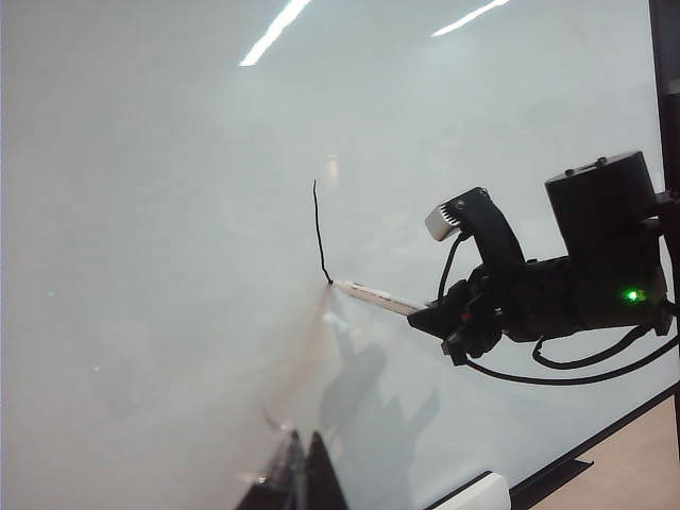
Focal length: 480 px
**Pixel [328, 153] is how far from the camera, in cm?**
50.6 cm or so.

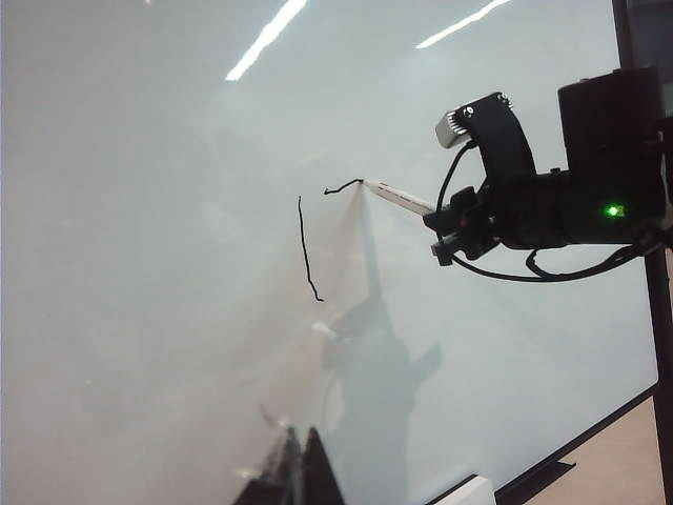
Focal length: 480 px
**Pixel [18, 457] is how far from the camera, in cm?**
41.4 cm or so.

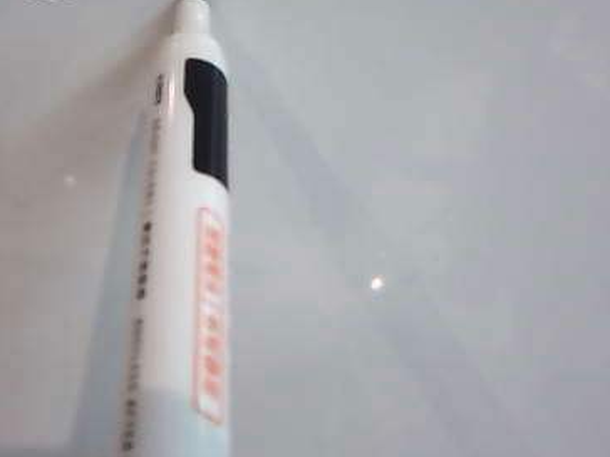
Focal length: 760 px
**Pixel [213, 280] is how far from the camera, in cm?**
11.6 cm or so.

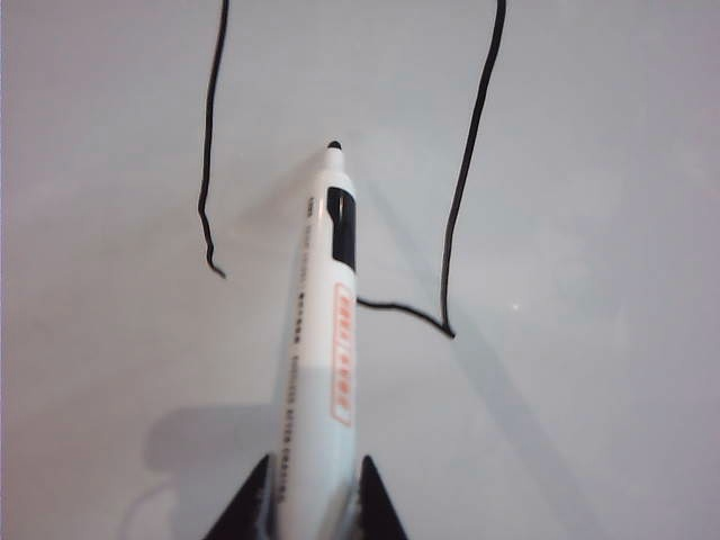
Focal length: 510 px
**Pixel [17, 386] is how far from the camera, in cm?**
28.8 cm or so.

